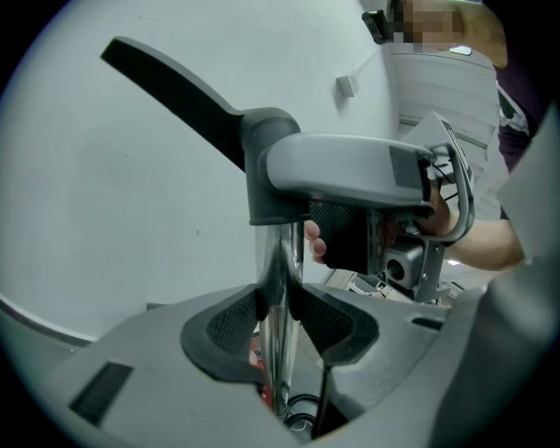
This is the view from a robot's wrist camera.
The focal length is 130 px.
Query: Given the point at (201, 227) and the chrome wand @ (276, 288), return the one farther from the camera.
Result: the point at (201, 227)
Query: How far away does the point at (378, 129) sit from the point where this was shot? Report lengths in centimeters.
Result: 64.7 centimeters
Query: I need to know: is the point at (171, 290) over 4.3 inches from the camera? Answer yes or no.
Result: yes
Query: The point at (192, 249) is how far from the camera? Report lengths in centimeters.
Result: 26.4 centimeters
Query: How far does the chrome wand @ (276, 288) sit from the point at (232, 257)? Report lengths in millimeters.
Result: 315 millimeters
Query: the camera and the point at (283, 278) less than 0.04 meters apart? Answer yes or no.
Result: no
